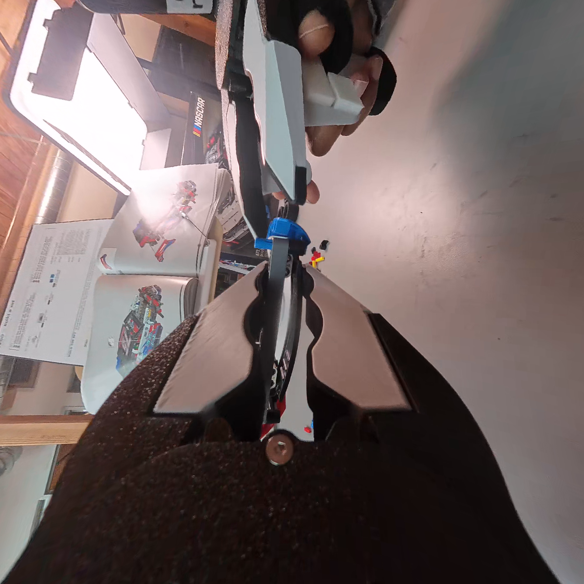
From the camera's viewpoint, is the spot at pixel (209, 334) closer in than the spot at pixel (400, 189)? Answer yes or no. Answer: Yes
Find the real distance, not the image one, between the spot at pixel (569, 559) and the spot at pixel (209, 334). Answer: 16.0 cm
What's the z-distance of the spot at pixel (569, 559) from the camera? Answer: 9.3 cm
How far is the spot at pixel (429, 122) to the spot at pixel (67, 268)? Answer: 63.8 cm
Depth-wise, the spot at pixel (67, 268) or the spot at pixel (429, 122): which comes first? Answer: The spot at pixel (429, 122)
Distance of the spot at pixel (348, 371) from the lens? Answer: 7.3 cm
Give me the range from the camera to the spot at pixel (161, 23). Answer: 304.7 cm
